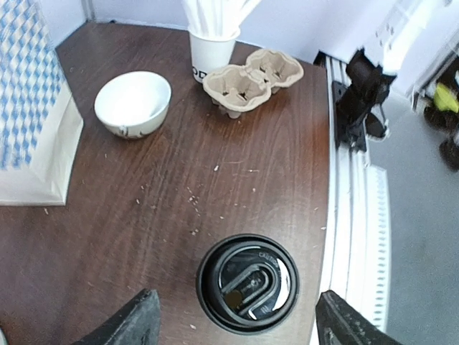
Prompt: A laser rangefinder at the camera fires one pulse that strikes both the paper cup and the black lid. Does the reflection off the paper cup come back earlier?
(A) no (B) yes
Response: A

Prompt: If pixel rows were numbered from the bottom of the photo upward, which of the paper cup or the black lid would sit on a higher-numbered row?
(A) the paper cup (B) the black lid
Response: A

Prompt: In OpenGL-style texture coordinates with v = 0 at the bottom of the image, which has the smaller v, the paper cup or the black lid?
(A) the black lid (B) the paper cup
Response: A

